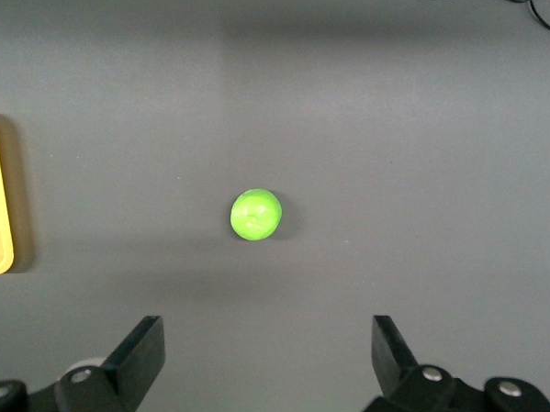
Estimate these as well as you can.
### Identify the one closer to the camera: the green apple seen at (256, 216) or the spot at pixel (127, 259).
green apple seen at (256, 216)

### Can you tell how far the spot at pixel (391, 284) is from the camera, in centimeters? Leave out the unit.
59.4

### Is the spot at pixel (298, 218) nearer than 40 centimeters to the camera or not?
no

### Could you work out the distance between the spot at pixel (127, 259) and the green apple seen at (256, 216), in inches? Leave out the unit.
10.1

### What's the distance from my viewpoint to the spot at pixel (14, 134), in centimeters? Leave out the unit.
57.7

